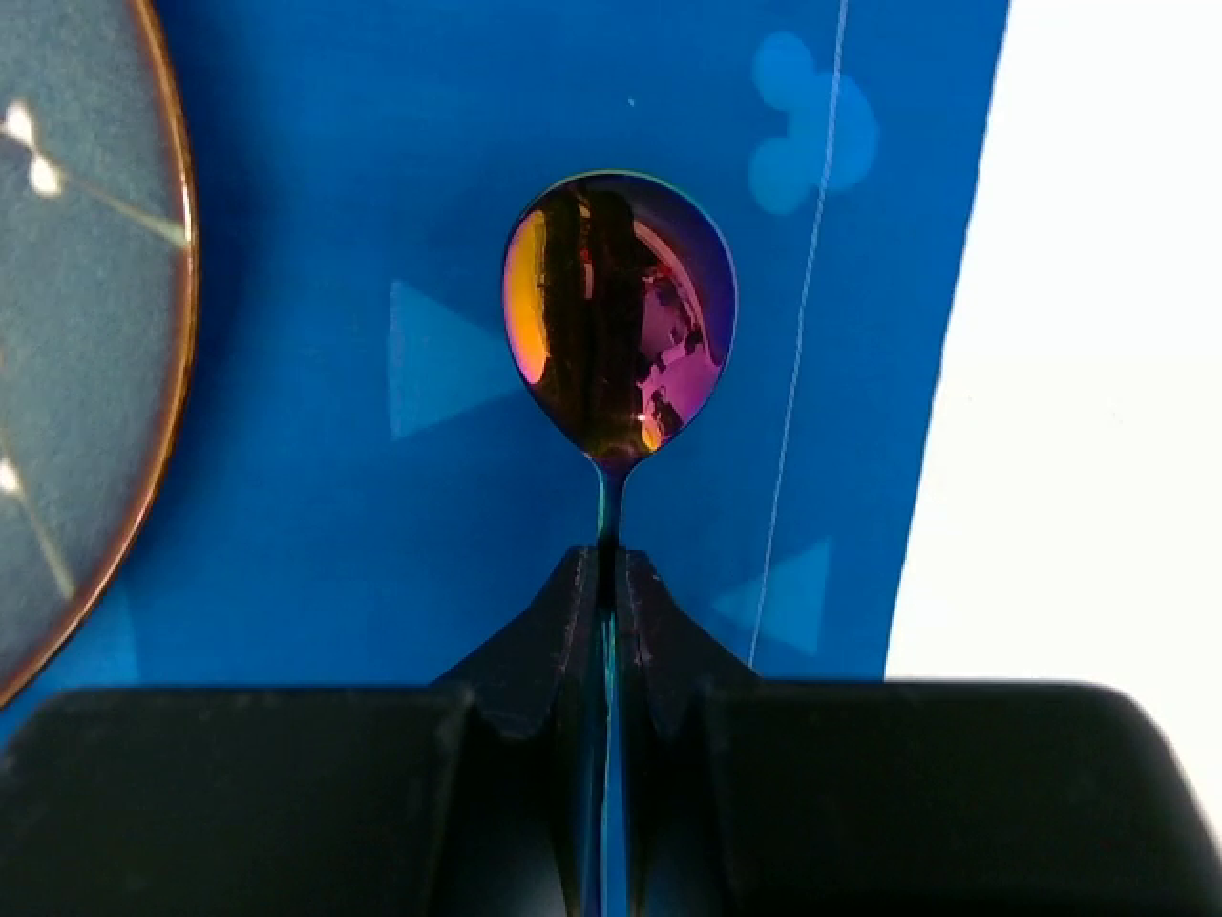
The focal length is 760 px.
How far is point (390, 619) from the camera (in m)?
0.163
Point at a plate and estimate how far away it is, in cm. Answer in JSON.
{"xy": [100, 249], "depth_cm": 11.5}
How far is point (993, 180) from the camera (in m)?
0.184
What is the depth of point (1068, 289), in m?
0.199
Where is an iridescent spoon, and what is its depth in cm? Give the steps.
Position in the image: (621, 295)
Opposite edges: (539, 401), (733, 326)
Size in pixels = √((733 - 539)² + (401 - 326)²) = 208 px
Actual size ≈ 3.5 cm
Distance = focal length · actual size / size in pixels = 760 · 3.5 / 208 = 12.8 cm
